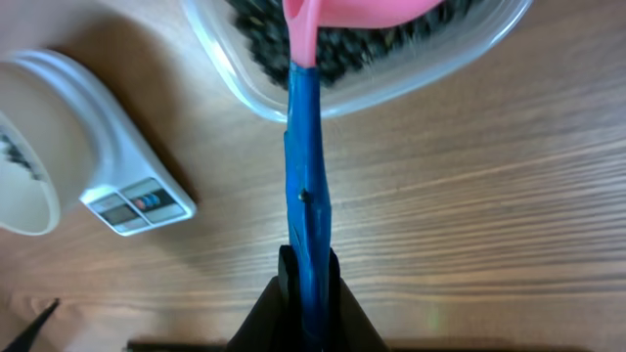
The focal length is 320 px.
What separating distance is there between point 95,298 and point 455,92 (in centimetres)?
71.7

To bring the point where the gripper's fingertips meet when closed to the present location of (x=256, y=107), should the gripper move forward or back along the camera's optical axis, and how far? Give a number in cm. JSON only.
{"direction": "forward", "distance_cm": 9.1}

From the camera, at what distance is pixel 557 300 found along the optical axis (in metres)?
0.282

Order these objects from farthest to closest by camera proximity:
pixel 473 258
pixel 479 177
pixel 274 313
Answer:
1. pixel 473 258
2. pixel 479 177
3. pixel 274 313

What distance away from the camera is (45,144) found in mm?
248

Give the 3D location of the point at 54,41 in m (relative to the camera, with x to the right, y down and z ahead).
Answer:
(-0.246, -0.129, 0.303)

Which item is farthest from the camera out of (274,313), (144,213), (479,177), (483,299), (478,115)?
(144,213)

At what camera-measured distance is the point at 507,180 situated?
23.9 cm

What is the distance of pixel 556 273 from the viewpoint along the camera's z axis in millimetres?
268

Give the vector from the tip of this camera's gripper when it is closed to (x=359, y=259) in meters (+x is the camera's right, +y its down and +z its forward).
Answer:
(0.052, 0.053, 0.237)

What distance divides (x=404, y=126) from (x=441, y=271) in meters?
0.155

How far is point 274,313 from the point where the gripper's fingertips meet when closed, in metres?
0.027

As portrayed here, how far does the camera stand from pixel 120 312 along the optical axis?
2.002ft

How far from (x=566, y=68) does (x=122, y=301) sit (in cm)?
70.2

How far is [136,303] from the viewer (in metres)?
0.565

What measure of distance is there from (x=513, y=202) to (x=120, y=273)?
0.561m

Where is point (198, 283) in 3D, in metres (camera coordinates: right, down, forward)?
(-0.162, 0.156, 0.457)

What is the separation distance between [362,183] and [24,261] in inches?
28.41

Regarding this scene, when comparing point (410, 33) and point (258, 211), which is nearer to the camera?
point (410, 33)

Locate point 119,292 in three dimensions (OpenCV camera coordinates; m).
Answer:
(-0.340, 0.210, 0.563)

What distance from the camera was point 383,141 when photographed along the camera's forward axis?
0.829ft

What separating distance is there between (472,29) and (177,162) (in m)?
0.295

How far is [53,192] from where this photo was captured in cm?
25.6

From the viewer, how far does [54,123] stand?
26.2 centimetres

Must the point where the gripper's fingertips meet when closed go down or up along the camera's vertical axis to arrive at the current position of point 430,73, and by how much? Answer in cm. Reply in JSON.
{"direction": "up", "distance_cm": 8.3}

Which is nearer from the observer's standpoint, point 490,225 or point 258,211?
point 490,225

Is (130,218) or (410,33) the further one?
(130,218)
